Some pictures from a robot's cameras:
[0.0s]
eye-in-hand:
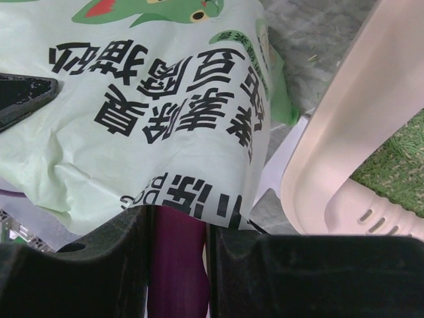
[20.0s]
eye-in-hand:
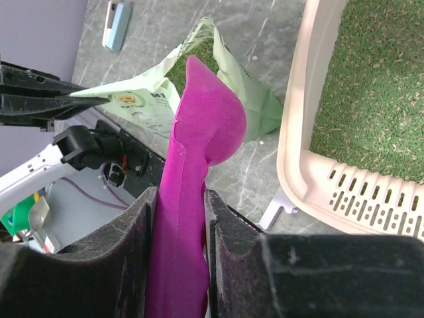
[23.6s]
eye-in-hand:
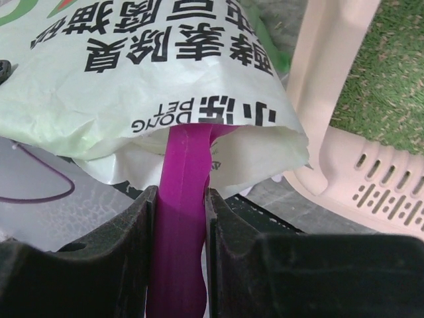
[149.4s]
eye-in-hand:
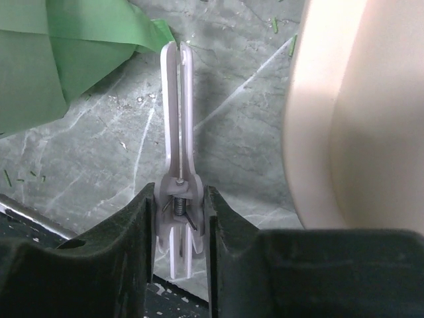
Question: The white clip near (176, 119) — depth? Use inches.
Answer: About 5.3in.

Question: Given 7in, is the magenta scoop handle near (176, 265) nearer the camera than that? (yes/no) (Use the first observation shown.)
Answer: Yes.

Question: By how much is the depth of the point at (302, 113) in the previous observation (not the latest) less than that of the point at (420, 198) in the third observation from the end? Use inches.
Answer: 3.1in.

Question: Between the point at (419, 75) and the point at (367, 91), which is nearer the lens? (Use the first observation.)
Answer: The point at (419, 75).

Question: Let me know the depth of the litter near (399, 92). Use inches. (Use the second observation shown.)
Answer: About 14.7in.

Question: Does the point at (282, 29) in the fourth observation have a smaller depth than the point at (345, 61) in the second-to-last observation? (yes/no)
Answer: Yes.

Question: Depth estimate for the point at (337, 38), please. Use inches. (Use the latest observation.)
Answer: About 2.8in.

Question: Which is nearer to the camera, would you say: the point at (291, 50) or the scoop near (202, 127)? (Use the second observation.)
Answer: The scoop near (202, 127).

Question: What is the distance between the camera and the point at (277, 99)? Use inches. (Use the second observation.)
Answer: About 17.5in.

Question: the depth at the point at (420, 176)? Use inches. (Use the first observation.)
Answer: About 10.9in.

